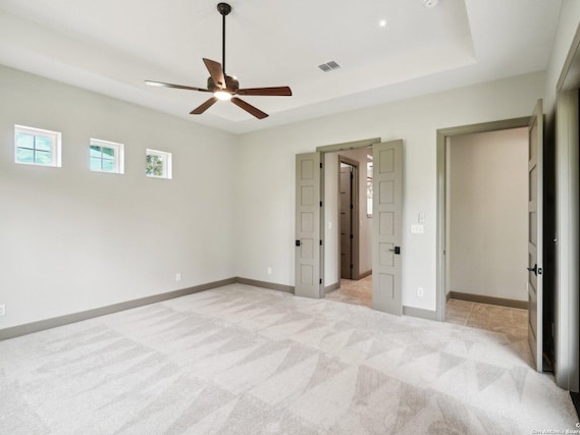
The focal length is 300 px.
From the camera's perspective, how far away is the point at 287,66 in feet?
13.0

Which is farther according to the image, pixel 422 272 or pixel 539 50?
pixel 422 272

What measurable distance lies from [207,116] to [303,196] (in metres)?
2.11

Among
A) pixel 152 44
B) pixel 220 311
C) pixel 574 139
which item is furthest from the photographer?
pixel 220 311

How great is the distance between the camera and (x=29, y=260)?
11.6 ft

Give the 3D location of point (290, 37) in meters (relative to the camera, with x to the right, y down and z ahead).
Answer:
(0.00, -1.99, 3.29)

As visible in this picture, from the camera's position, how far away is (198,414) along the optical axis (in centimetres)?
211

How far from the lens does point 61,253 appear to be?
3.80 meters

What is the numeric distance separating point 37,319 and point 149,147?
2720mm

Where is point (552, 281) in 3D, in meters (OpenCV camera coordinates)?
(2.51, 0.61, 2.82)

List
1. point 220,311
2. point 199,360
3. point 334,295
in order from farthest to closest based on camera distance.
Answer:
1. point 334,295
2. point 220,311
3. point 199,360

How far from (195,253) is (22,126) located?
2.92 meters

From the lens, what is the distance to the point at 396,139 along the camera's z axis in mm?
4314

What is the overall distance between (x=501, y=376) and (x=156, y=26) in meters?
4.74

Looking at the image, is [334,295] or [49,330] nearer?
[49,330]

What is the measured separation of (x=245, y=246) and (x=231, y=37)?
376 cm

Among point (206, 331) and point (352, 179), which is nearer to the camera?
point (206, 331)

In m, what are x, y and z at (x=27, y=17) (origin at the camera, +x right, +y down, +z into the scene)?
(-2.62, -1.99, 2.99)

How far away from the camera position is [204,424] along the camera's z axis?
2005mm

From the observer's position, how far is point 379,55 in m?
3.69

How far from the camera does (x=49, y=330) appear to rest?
143 inches

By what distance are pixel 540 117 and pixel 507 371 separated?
7.46ft

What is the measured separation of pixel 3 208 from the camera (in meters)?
3.37
